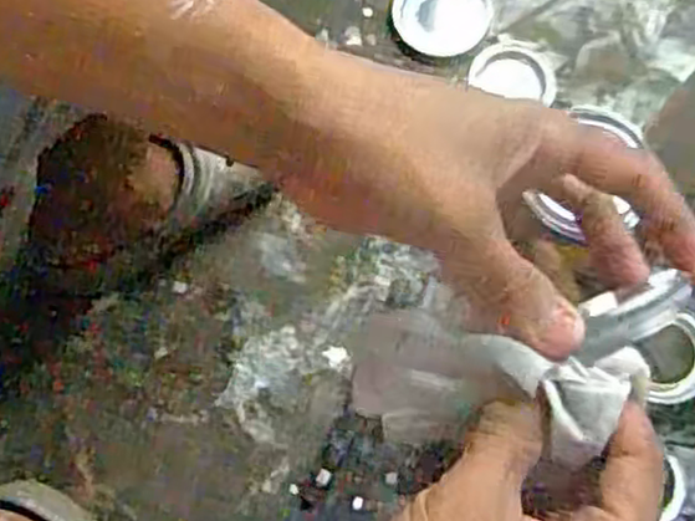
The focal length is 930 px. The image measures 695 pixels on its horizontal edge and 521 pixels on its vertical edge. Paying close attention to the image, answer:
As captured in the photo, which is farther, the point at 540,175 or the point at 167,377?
the point at 167,377

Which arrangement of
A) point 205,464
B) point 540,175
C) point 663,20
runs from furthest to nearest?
point 663,20, point 205,464, point 540,175

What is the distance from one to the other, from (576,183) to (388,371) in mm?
106

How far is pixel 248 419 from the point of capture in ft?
2.585

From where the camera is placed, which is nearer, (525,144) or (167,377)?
(525,144)

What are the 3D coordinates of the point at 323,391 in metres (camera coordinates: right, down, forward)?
(-0.020, 0.111, 0.792)

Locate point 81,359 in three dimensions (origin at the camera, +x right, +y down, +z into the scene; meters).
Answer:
(-0.226, 0.085, 0.786)

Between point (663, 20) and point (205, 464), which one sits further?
point (663, 20)

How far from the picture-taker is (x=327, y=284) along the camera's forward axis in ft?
2.684

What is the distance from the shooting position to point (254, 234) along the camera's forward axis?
82.9cm

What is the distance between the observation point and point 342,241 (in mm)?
825

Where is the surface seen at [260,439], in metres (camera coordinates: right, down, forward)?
(-0.074, 0.151, 0.784)

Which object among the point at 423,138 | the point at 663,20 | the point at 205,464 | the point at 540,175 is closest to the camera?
the point at 423,138

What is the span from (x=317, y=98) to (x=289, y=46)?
0.021 meters

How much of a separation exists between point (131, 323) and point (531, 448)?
21.11 inches

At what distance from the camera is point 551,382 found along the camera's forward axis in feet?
1.057

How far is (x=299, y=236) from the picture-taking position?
829mm

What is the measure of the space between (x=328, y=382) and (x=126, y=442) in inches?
7.02

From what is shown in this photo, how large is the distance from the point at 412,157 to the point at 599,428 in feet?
0.369

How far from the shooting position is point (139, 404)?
2.586 feet

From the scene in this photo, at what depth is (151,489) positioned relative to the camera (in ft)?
2.537

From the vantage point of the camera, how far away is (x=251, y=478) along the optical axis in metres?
0.776

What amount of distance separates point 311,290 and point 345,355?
0.211 ft
